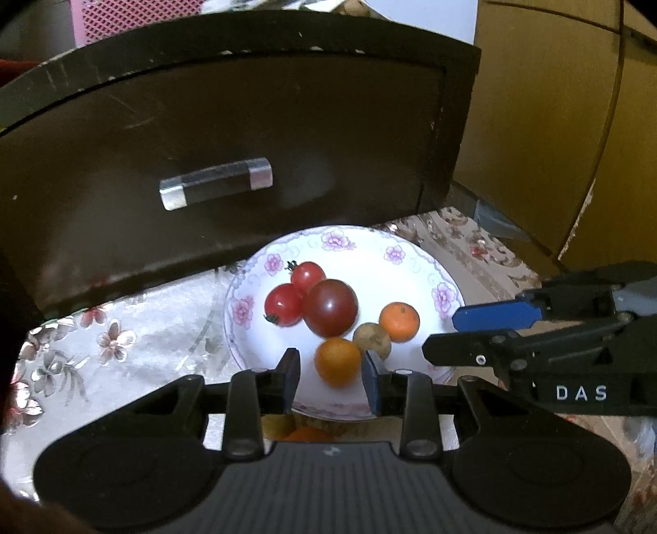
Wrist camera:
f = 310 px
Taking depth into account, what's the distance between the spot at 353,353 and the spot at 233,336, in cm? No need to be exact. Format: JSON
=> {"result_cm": 8}
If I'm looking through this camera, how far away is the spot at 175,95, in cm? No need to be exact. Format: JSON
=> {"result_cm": 17}
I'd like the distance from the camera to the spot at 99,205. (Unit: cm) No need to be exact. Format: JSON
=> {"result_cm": 19}
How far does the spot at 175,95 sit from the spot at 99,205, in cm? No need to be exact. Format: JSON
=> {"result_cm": 11}
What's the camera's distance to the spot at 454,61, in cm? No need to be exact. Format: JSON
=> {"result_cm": 23}
